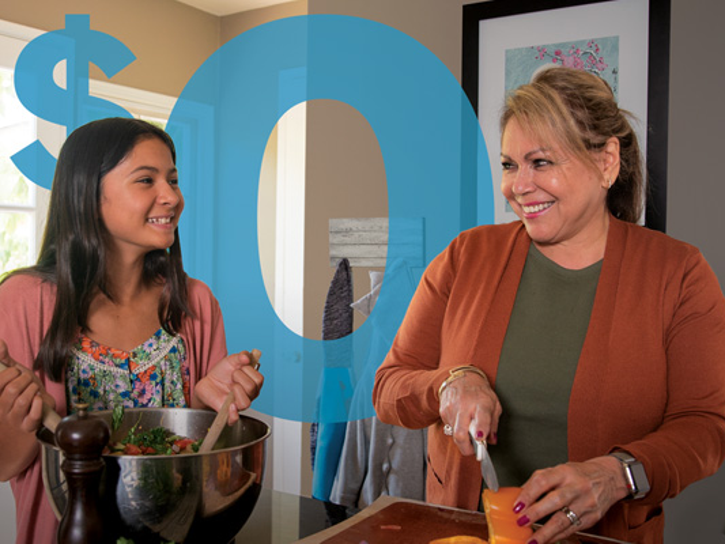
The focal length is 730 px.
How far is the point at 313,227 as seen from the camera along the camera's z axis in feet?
8.16

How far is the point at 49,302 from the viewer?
1.31m

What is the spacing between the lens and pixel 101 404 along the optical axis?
1.29m

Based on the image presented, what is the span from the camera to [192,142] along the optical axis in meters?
3.70

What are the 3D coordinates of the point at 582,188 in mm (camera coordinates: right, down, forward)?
(421, -160, 1406)

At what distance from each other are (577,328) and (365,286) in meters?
1.07

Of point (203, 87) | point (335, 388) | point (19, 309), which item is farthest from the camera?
point (203, 87)

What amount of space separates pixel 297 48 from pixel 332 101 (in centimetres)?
140

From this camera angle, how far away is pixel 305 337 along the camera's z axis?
254cm

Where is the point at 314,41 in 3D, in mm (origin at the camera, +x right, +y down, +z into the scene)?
(-163, -790, 2490)

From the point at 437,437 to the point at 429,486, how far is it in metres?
0.11

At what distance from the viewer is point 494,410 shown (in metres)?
1.18

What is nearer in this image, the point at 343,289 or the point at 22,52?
the point at 343,289

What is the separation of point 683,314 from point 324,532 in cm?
75

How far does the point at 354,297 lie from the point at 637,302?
1167 mm

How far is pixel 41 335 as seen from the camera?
127cm

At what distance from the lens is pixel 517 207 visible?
4.73ft

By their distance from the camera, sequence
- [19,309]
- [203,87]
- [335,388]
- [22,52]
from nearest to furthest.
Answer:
[19,309], [335,388], [22,52], [203,87]

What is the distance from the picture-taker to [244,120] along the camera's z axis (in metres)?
3.76

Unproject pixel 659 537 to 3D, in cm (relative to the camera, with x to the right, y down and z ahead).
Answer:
(55, 50, 138)

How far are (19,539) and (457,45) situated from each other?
1.76 meters

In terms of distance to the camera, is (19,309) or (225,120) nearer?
(19,309)

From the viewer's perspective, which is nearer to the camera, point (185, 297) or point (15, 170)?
point (185, 297)
